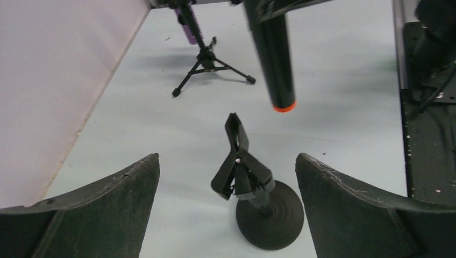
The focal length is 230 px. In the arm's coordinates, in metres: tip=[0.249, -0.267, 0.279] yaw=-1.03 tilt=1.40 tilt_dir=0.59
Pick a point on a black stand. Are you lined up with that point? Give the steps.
Black stand: at (271, 235)
Where the gripper would land, going straight down: (244, 181)
Offset right in the image: about -0.006 m, ignoring height (the point only appears right of the landing spot because of the viewpoint)
Offset up in the image: about -0.022 m
Image right, in the arm's axes = (cos(yaw), sin(yaw)) = (cos(-1.03), sin(-1.03)) = (0.515, -0.857)
Image up, in the arm's axes = (-sin(yaw), cos(yaw)) = (0.857, 0.515)
Move = offset right * image right + offset up * image up = -0.006 * (0.515, -0.857) + (-0.022) * (0.857, 0.515) = (-0.022, -0.006) m
Goal = tip + move = (0.249, -0.267) + (-0.022, -0.006) = (0.227, -0.273) m
Length of the move = sqrt((-0.022)^2 + (-0.006)^2) = 0.023 m
Lined up (within 0.02 m)? 0.023 >= 0.02, so no
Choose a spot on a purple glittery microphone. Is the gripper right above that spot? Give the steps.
Purple glittery microphone: at (192, 40)
Where the gripper would land, going straight down: (244, 181)
Offset right in the image: about -0.129 m
Offset up in the image: about 0.360 m
Image right, in the arm's axes = (cos(yaw), sin(yaw)) = (cos(-1.03), sin(-1.03)) = (0.515, -0.857)
Image up, in the arm's axes = (-sin(yaw), cos(yaw)) = (0.857, 0.515)
Move = offset right * image right + offset up * image up = -0.129 * (0.515, -0.857) + 0.360 * (0.857, 0.515) = (0.242, 0.296) m
Goal = tip + move = (0.249, -0.267) + (0.242, 0.296) = (0.491, 0.029) m
Length of the move = sqrt(0.242^2 + 0.296^2) = 0.382 m
Lined up (within 0.02 m)? 0.382 >= 0.02, so no
